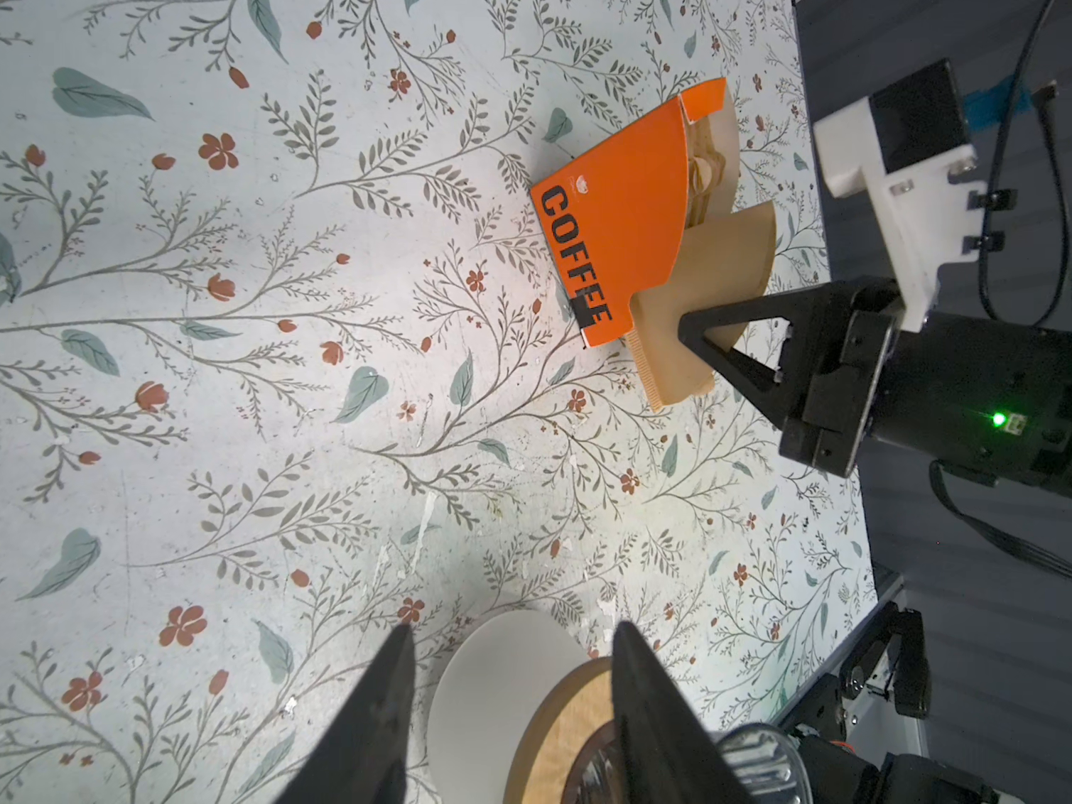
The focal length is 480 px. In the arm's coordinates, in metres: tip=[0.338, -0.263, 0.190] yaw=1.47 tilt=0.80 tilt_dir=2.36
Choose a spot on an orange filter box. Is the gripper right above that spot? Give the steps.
Orange filter box: at (655, 251)
Where the gripper would land: (315, 526)
Error right in the picture ≈ 0.158 m
Error up in the picture ≈ 0.139 m
Picture right, in the arm's axes = (cos(yaw), sin(yaw)) = (cos(1.47), sin(1.47)) = (0.101, 0.995)
Picture up, in the arm's axes = (-sin(yaw), cos(yaw)) = (-0.995, 0.101)
Move = error right * picture right + error up * picture up = 0.158 * (0.101, 0.995) + 0.139 * (-0.995, 0.101) = (-0.122, 0.171) m
Goal = tip + move = (0.338, -0.263) + (-0.122, 0.171) = (0.216, -0.092) m
Length of the move = sqrt((-0.122)^2 + 0.171^2) = 0.210 m
Lined up (within 0.02 m)? 0.210 >= 0.02, so no
